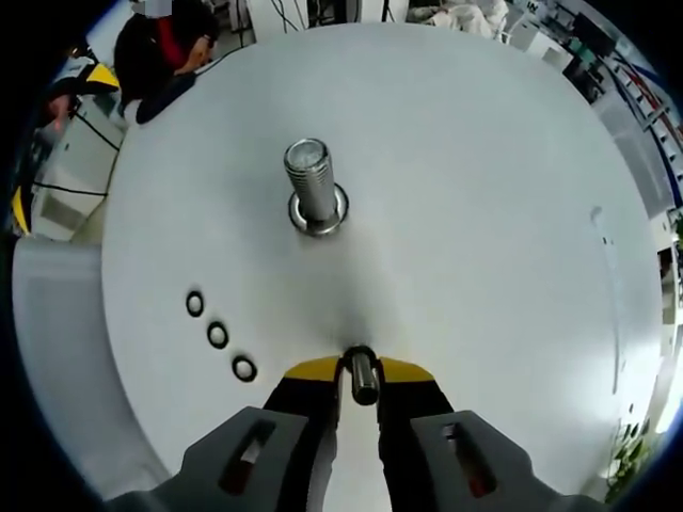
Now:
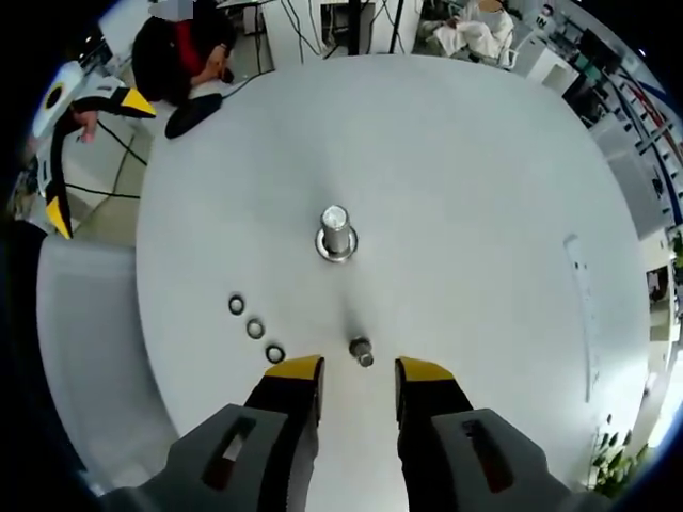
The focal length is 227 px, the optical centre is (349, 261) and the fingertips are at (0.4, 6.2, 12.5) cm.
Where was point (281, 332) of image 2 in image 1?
[250, 338]
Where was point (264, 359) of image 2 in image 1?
[230, 375]
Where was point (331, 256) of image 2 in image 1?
[312, 227]
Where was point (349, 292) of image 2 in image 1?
[338, 274]
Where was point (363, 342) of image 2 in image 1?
[354, 339]
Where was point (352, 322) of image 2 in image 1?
[340, 314]
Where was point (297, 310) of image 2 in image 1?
[268, 307]
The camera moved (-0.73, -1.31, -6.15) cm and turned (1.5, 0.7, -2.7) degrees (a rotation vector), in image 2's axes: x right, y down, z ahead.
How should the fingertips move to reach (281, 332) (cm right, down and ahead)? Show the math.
Same point in image 1: (250, 338)
Lens distortion: too large to triangulate
Depth ≈ 19.2 cm
Right of the camera ≈ -6.2 cm
Down from the camera ≈ 6.4 cm
Offset = (right, down, depth) − fingertips = (-6.2, 6.4, 19.2) − (0.4, 6.2, 12.5) = (-6.6, 0.2, 6.7) cm
Is that point where the fingertips would close? no
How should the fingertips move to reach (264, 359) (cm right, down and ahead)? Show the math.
Same point in image 1: (230, 375)
Lens distortion: too large to triangulate
Depth ≈ 18.5 cm
Right of the camera ≈ -7.9 cm
Down from the camera ≈ 9.1 cm
Offset = (right, down, depth) − fingertips = (-7.9, 9.1, 18.5) − (0.4, 6.2, 12.5) = (-8.3, 2.9, 6.0) cm
Is that point where the fingertips would close? no
